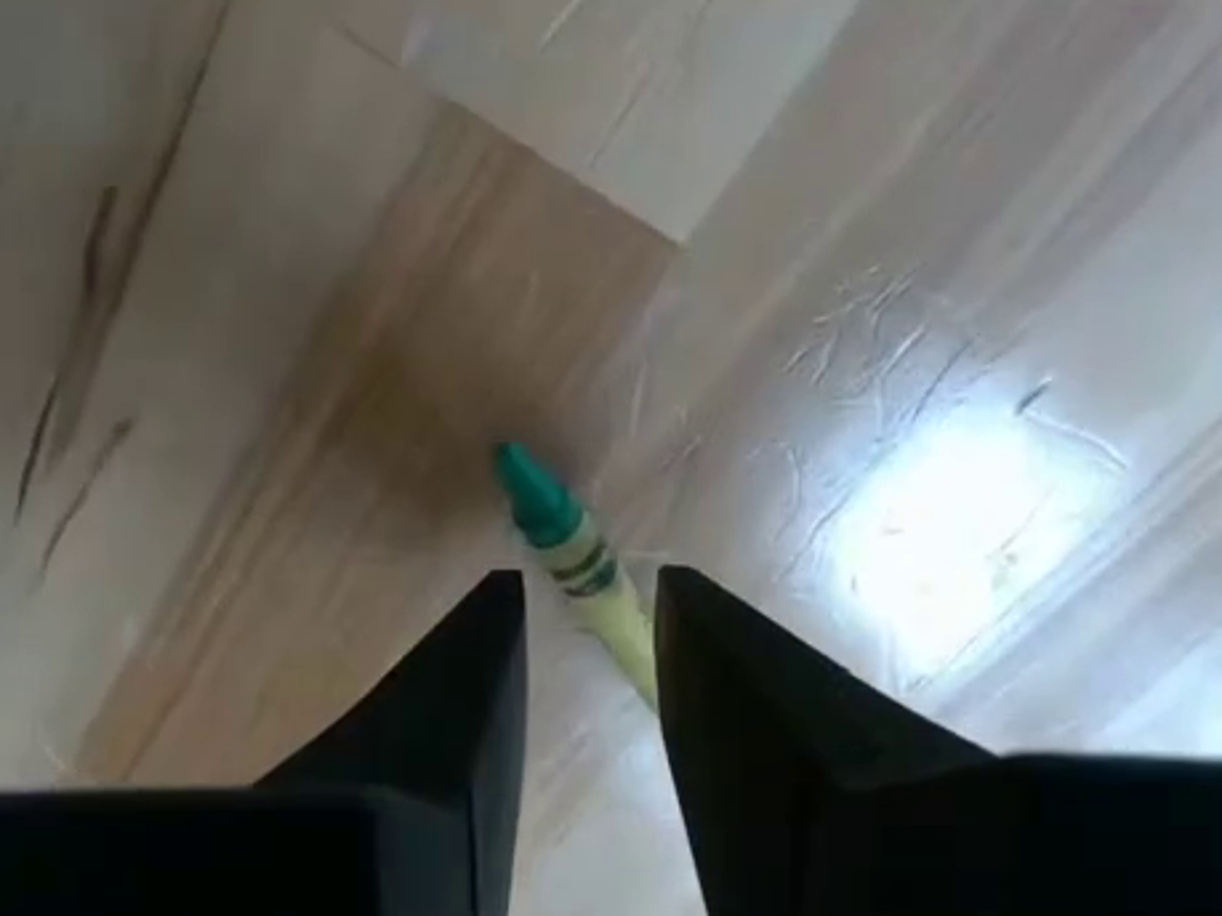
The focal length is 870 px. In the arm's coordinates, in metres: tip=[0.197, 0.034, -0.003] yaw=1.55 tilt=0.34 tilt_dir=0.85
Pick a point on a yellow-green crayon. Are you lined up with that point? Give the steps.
Yellow-green crayon: pixel (563, 549)
Going straight down, the gripper lands at: (574, 572)
Gap right in the image: about -0.001 m
Gap up in the image: about 0.005 m
Image right, in the arm's axes = (cos(yaw), sin(yaw)) = (cos(1.55), sin(1.55)) = (0.021, 1.000)
Image up, in the arm's axes = (-sin(yaw), cos(yaw)) = (-1.000, 0.021)
Move = gap right * image right + gap up * image up = -0.001 * (0.021, 1.000) + 0.005 * (-1.000, 0.021) = (-0.005, -0.001) m
Target = tip + move = (0.197, 0.034) + (-0.005, -0.001) = (0.192, 0.033) m
Distance to move = sqrt((-0.005)^2 + (-0.001)^2) = 0.005 m
Lined up (within 0.02 m)? 0.005 < 0.02, so yes
